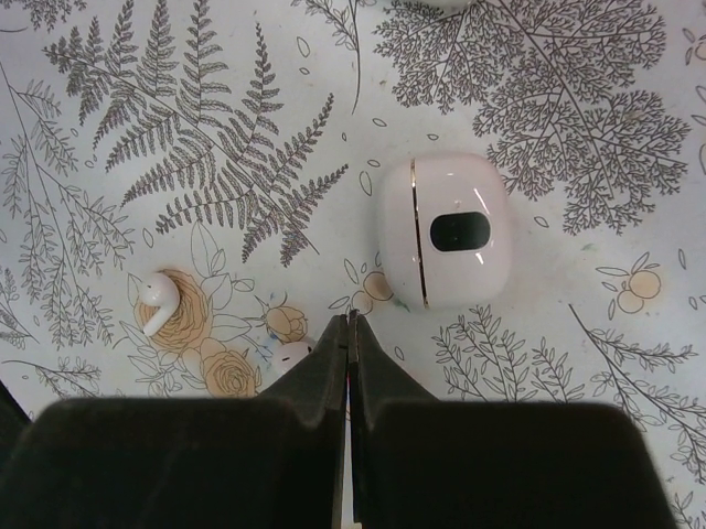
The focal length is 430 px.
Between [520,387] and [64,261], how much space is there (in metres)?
0.218

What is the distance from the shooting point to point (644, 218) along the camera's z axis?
5.80 inches

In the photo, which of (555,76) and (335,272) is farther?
(335,272)

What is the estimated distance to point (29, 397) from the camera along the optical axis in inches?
9.08

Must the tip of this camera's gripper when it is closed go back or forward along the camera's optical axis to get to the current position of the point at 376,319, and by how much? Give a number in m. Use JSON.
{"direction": "forward", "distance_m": 0.027}

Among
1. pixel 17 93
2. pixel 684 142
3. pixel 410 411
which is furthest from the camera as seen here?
pixel 17 93

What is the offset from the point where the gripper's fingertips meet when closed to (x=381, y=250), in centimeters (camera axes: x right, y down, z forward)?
(1.1, -2.6, 0.8)

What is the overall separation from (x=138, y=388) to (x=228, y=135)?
130mm

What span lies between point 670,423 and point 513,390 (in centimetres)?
5.4

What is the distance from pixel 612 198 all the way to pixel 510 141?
1.59 inches

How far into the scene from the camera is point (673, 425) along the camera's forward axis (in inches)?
6.01

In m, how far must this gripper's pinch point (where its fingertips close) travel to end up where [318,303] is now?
0.035

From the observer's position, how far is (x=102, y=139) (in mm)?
200

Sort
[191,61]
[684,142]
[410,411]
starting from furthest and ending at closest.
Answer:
1. [191,61]
2. [684,142]
3. [410,411]

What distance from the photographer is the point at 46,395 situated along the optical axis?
22.7 cm

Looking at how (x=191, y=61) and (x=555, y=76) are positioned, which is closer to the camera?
(x=555, y=76)

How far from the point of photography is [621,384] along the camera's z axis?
155mm

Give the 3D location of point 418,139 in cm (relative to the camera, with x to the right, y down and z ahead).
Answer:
(2.5, -4.9, 16.3)

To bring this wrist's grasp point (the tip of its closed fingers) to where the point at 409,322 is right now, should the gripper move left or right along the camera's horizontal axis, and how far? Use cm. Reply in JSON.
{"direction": "right", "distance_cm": 2.4}

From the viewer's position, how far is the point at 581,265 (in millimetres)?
154

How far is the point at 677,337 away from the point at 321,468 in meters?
0.151

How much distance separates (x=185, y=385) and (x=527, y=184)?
172 millimetres

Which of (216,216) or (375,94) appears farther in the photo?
(216,216)

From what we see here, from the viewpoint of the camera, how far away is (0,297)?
0.227 meters

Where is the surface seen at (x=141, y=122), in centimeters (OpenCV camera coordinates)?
(-9.5, -6.6, 19.3)

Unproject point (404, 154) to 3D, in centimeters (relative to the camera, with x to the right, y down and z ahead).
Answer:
(1.9, -4.4, 16.6)

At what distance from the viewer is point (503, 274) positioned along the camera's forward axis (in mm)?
144
